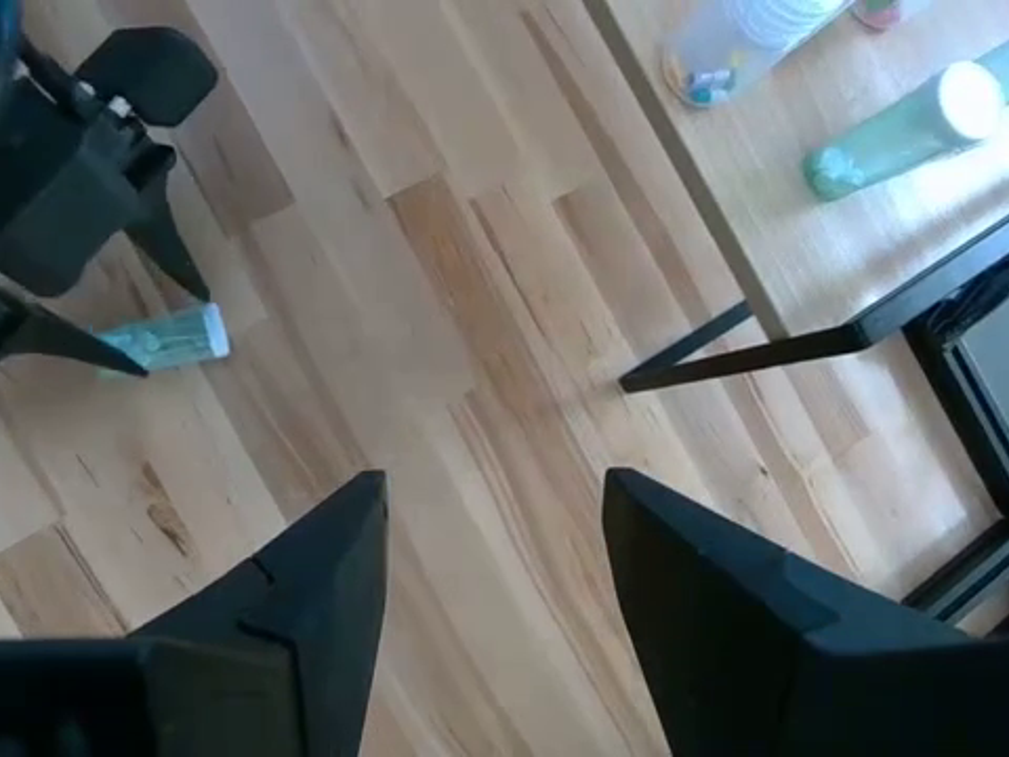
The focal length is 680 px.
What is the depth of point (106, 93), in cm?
22.3
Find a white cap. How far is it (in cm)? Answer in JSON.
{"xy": [968, 91], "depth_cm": 21.7}
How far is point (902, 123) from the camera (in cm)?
22.9
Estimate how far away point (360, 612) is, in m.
0.08
